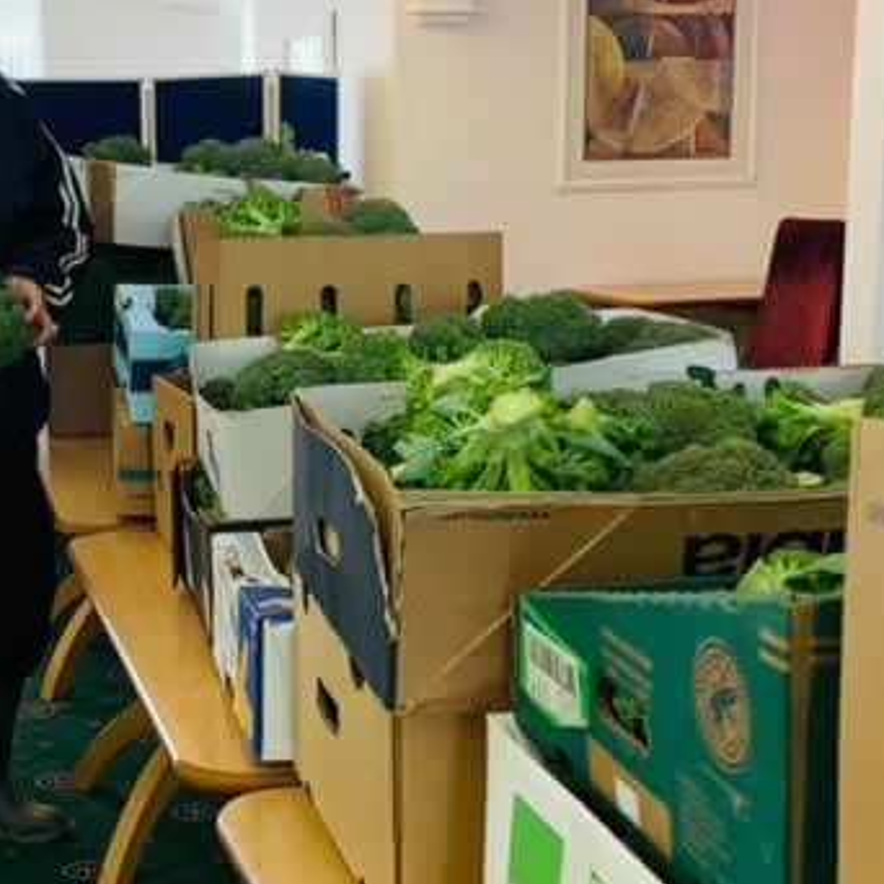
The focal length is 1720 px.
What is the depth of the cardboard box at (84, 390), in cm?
359.0
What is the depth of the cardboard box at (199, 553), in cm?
224.0
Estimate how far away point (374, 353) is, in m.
2.186
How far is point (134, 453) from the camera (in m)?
2.869
